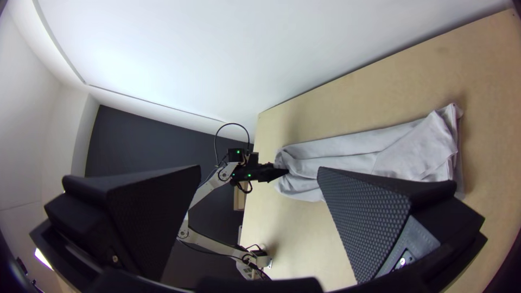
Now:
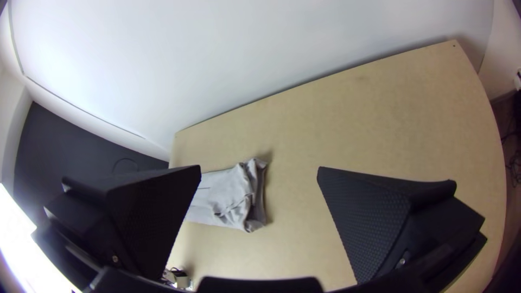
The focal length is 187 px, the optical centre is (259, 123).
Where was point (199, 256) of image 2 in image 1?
[284, 234]
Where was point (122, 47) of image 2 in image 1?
[195, 39]
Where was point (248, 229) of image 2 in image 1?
hidden
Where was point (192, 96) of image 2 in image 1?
[276, 77]
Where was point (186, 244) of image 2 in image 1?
[271, 223]
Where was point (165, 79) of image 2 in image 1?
[245, 63]
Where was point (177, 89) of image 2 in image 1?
[259, 72]
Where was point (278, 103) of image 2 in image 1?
[364, 78]
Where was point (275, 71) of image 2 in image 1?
[358, 45]
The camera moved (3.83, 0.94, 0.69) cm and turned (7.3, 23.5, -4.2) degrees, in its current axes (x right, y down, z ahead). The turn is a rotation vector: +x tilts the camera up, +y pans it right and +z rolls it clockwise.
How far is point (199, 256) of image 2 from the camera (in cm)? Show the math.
In image 1: (284, 234)
Lens distortion: too large to triangulate
Depth ≈ 50.2 cm
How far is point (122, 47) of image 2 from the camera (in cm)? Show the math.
In image 1: (195, 39)
Lens distortion: too large to triangulate
Depth ≈ 40.6 cm
